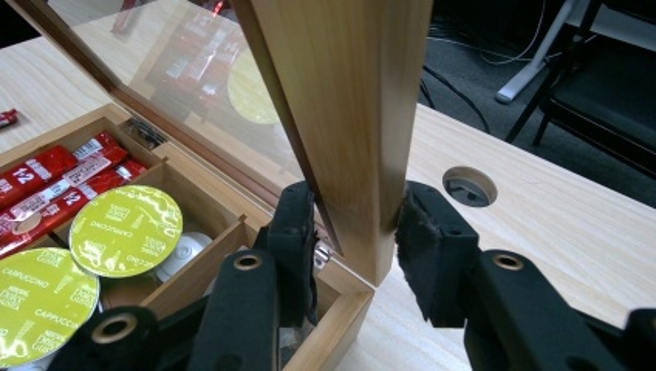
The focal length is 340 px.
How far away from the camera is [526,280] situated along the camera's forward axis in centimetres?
6.2

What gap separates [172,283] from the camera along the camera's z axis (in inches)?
6.30

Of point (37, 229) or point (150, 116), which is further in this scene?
point (150, 116)

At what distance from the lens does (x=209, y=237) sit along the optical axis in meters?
0.230

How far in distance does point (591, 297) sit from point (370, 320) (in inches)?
6.61

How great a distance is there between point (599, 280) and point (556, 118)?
2.443 ft

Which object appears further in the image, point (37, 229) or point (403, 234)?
point (37, 229)

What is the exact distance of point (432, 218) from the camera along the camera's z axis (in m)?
0.079

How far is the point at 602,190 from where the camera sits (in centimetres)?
31.9

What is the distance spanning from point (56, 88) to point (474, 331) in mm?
470

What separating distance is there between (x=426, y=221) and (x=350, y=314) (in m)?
0.091

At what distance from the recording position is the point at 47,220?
174mm

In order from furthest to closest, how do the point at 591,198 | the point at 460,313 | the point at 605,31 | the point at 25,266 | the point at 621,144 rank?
the point at 605,31, the point at 621,144, the point at 591,198, the point at 25,266, the point at 460,313

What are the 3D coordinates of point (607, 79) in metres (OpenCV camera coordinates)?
(0.723, -0.273, 0.862)

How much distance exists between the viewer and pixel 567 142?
1.368 metres

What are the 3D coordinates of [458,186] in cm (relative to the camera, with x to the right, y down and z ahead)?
(12.5, 0.1, 31.9)

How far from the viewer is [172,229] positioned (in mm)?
184

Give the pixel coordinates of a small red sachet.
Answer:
[5, 118]
